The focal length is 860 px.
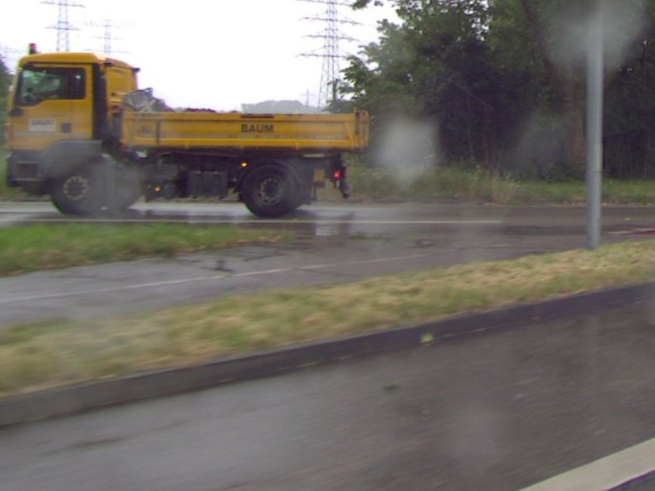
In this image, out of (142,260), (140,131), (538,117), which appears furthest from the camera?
(538,117)

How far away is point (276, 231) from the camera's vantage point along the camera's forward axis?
537 inches

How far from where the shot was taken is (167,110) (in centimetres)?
1694

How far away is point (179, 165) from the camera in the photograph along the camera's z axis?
54.9 feet

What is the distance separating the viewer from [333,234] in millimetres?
13725

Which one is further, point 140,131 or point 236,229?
point 140,131

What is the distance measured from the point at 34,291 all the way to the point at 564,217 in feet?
33.7

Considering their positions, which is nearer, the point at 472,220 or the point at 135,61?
the point at 472,220

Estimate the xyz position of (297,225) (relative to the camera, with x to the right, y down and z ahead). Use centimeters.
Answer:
(-48, -34, 1475)

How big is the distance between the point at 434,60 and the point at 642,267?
19417 mm

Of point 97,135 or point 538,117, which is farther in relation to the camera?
point 538,117

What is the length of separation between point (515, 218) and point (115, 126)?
25.6 feet

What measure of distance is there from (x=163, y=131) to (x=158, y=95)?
0.72 meters

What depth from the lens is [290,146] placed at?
16386 mm

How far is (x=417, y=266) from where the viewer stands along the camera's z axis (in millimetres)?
8661

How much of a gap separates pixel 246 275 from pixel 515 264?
9.05 ft

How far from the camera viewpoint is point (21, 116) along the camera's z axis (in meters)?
16.9

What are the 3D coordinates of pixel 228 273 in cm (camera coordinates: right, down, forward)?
(-100, 27, 923)

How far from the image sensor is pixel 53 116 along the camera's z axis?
55.1 ft

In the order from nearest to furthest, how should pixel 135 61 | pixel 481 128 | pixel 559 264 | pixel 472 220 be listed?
pixel 559 264 → pixel 472 220 → pixel 135 61 → pixel 481 128

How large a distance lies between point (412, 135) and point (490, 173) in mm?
3055

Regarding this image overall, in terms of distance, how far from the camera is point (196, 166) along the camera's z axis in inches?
670

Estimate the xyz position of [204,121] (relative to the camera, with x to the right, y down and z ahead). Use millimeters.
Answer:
(-2289, -2260, 16408)
